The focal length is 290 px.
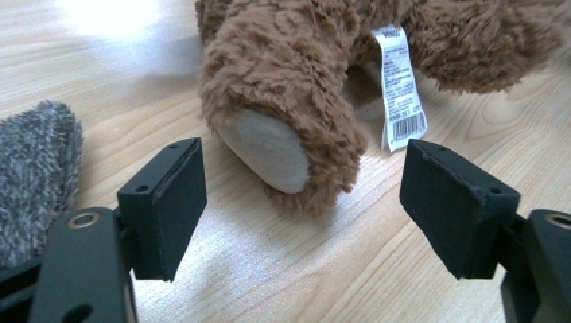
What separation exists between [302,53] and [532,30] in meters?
0.135

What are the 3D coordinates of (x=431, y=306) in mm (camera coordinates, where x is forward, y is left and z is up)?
(132, -66, -66)

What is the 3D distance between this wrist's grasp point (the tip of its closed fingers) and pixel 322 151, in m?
0.012

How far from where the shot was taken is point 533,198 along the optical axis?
0.174 metres

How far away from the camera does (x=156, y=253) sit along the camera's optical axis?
73 millimetres

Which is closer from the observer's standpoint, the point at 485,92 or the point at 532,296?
the point at 532,296

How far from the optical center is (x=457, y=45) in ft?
0.567

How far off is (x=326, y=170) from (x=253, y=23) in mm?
67

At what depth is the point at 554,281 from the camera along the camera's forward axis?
0.167ft

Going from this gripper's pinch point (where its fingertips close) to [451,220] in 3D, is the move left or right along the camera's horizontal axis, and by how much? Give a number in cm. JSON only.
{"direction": "right", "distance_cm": 4.1}

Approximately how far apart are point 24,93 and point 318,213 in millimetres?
188

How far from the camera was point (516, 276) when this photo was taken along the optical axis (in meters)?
0.065

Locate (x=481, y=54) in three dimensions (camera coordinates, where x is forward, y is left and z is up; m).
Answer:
(0.169, -0.114, 0.063)

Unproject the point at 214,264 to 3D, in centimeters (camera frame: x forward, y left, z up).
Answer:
(13.1, 3.2, -4.6)

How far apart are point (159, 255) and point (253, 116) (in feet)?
0.194

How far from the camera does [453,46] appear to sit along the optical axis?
0.174m

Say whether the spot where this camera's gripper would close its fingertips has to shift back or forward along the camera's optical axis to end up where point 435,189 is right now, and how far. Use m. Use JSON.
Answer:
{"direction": "back", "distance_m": 0.022}

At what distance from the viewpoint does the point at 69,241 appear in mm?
61

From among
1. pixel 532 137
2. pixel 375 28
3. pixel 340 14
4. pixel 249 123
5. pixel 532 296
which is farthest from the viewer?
pixel 532 137

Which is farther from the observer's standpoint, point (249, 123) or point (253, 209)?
point (253, 209)

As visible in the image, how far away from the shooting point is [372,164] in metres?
0.174

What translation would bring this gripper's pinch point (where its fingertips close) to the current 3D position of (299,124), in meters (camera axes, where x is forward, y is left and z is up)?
(0.000, 0.000, 0.009)

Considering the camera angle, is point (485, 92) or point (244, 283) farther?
point (485, 92)

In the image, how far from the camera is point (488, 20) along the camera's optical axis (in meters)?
0.163

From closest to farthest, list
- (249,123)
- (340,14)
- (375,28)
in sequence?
(249,123) < (340,14) < (375,28)

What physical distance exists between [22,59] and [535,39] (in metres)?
0.310
